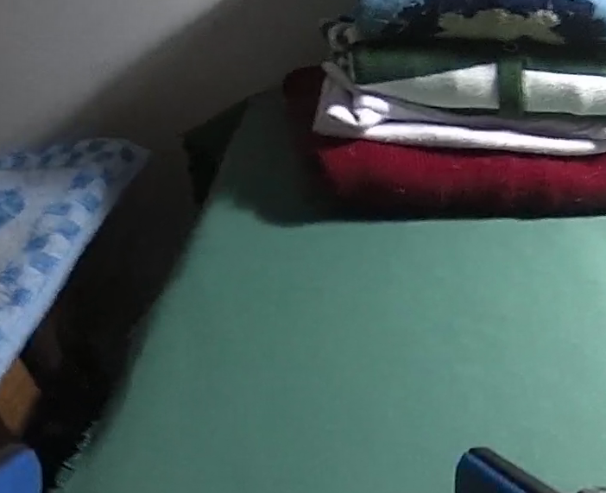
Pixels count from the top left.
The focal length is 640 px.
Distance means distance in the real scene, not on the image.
range the spot at pixel [445, 487] to the spot at pixel [356, 330]: 11.9 centimetres
range the spot at pixel [194, 185] to the spot at pixel [444, 222]: 35.1 centimetres
range the spot at pixel [16, 392] to the spot at pixel [259, 96]: 39.5 centimetres
farther item, the spot at pixel [444, 222] vs the spot at pixel [356, 330]: the spot at pixel [444, 222]
